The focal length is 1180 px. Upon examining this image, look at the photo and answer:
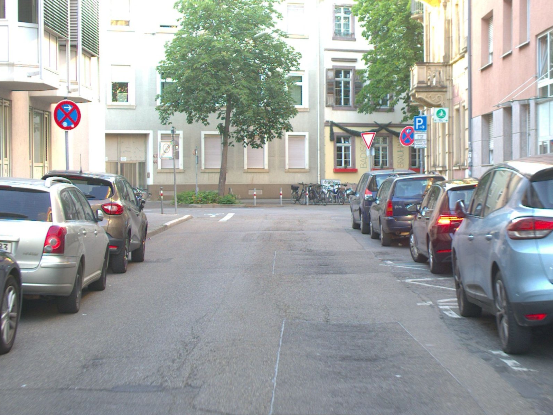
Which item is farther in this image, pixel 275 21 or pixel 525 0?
pixel 275 21

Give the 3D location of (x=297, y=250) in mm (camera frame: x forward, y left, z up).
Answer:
(23770, -414, -854)

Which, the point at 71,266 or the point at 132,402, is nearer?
the point at 132,402

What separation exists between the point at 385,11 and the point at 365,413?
56040mm

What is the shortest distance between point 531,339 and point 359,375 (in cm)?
168

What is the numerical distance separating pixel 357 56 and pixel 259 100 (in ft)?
43.8

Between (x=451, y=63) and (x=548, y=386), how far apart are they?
32973 millimetres

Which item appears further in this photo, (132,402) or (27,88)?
(27,88)

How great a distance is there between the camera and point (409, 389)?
27.4 feet

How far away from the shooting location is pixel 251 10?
59.0 metres

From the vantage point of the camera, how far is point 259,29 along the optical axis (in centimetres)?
5879

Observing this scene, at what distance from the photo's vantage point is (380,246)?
24883 mm

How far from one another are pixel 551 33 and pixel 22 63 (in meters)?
11.4

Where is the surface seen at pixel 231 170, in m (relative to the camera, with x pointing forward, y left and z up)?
(66.37, 2.51, 2.07)

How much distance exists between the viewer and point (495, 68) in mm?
33236

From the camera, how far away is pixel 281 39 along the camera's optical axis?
59.0 metres

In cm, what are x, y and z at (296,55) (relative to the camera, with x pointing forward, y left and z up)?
(6050, -103, 773)

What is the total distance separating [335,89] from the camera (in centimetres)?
6860

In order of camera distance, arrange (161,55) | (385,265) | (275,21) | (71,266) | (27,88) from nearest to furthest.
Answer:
(71,266) < (385,265) < (27,88) < (275,21) < (161,55)

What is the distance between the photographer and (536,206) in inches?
378

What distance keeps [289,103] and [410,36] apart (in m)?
7.45

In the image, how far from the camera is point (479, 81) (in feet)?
118

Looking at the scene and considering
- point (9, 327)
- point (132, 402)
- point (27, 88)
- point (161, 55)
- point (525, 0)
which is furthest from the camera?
point (161, 55)
